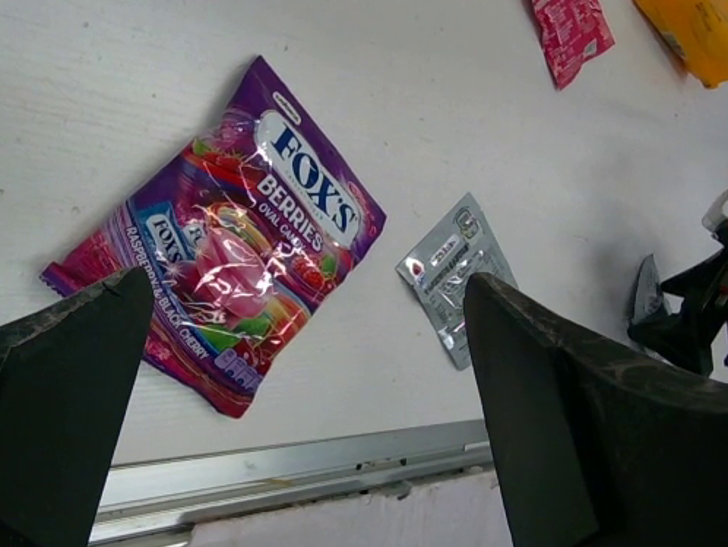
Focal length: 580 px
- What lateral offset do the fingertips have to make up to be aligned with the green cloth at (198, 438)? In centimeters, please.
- No green cloth in view
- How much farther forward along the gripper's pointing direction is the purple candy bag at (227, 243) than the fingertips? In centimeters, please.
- Roughly 9.7 cm
